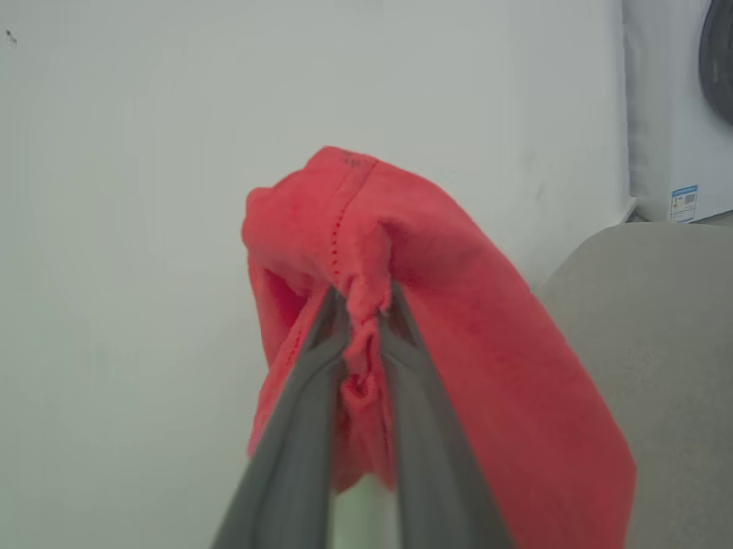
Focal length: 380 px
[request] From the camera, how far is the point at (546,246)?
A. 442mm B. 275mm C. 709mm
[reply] C
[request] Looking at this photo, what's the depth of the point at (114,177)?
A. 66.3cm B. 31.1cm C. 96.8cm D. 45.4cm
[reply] B
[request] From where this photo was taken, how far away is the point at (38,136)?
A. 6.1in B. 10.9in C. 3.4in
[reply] B
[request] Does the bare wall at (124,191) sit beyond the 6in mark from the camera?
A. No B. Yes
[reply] B
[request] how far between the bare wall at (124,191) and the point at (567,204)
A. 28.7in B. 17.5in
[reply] A
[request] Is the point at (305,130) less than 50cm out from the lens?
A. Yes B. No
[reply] A
